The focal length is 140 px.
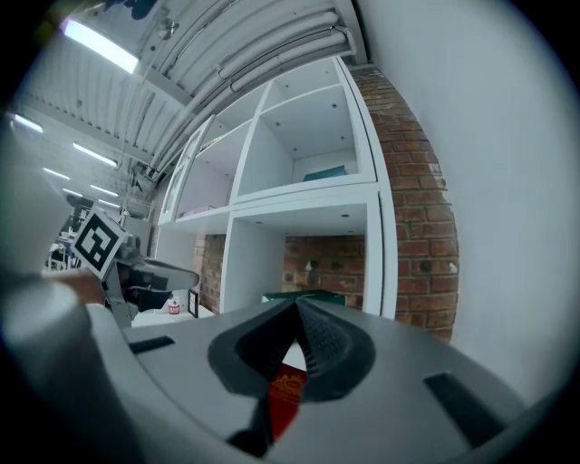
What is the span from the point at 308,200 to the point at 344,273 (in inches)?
13.36

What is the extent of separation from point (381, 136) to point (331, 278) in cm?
63.8

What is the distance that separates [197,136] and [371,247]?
1.028m

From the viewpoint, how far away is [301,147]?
1.581 ft

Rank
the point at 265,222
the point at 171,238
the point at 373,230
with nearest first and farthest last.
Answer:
the point at 373,230
the point at 265,222
the point at 171,238

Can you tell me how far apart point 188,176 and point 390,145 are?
2.944 ft

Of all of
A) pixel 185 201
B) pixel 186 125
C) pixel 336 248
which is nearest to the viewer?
pixel 336 248

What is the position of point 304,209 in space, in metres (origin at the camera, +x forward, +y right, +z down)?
(0.212, 0.019, -0.032)

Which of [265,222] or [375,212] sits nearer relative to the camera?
[375,212]

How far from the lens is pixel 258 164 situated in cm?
35.4

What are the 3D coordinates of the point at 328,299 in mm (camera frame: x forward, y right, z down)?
(260, 74, 142)

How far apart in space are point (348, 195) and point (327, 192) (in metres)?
0.031

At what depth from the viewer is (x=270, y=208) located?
0.779ft

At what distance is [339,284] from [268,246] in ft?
0.894

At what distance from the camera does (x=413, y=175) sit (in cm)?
39.1

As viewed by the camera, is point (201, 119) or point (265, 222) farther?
point (201, 119)

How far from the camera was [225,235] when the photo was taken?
77.3 cm

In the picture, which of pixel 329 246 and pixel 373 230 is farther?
pixel 329 246

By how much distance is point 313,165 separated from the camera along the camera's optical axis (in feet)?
1.681

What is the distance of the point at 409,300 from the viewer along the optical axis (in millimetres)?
328

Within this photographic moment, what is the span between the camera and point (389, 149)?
1.468 ft

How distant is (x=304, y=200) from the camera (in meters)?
0.210

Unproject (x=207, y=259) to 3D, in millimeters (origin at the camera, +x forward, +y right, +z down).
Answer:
(817, -563, 194)
